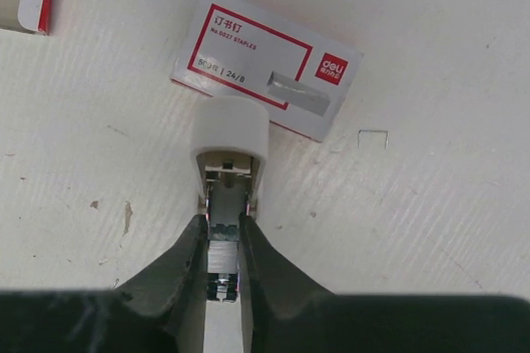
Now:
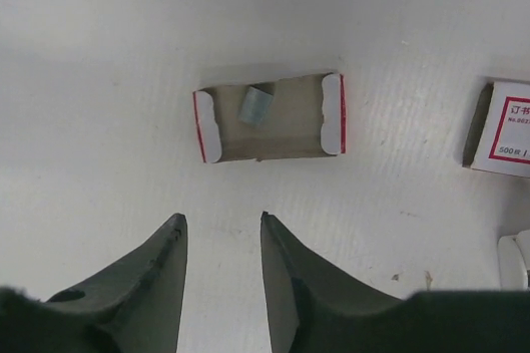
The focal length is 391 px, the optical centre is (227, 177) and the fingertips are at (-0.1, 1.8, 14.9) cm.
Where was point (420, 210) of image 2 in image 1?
[127, 126]
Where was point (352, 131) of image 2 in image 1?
[64, 16]
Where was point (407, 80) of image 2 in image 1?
out of view
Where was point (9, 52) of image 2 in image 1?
out of view
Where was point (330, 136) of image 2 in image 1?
[29, 7]
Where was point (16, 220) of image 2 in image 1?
out of view
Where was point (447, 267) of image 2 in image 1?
[148, 199]
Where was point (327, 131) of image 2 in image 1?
[27, 0]
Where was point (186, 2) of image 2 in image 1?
out of view
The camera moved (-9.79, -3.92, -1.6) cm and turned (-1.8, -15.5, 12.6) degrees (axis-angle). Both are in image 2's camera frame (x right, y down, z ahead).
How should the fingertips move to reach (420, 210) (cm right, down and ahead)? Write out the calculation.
In image 1: (127, 126)
Lens distortion: small
Without the rotation = (127, 126) rotated by (1.8, 15.5, -12.6) degrees = (224, 126)
Disparity in x = 224 - 420 = -196 px
Pixels from centre = 224 - 227 = -3 px
Depth = (focal length * move right - pixels from centre * move ahead) / disparity = (391 * (-9.79) - (-3) * (-1.6)) / (-196) = (-3827.89 - 4.8) / (-196) = -3832.69 / (-196) = 19.6 cm
Right of the camera = (x - centre x) * depth / focal length = (420 - 227) * 19.6 / 391 = 9.7 cm
Down from the camera = (y - centre y) * depth / focal length = (210 - 177) * 19.6 / 391 = 1.7 cm
Offset = (right, down, depth) - fingertips = (9.7, 1.7, 19.6) - (-0.1, 1.8, 14.9) = (9.8, -0.1, 4.7) cm
Between the fingers? no
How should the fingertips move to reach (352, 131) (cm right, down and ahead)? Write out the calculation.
In image 1: (64, 16)
Lens distortion: small
Without the rotation = (64, 16) rotated by (1.8, 15.5, -12.6) degrees = (147, 41)
Disparity in x = 147 - 352 = -205 px
Pixels from centre = 147 - 227 = -80 px
Depth = (focal length * move right - pixels from centre * move ahead) / disparity = (391 * (-9.79) - (-80) * (-1.6)) / (-205) = (-3827.89 - 128) / (-205) = -3955.89 / (-205) = 19.3 cm
Right of the camera = (x - centre x) * depth / focal length = (352 - 227) * 19.3 / 391 = 6.2 cm
Down from the camera = (y - centre y) * depth / focal length = (131 - 177) * 19.3 / 391 = -2.3 cm
Offset = (right, down, depth) - fingertips = (6.2, -2.3, 19.3) - (-0.1, 1.8, 14.9) = (6.3, -4.1, 4.4) cm
Between the fingers? no
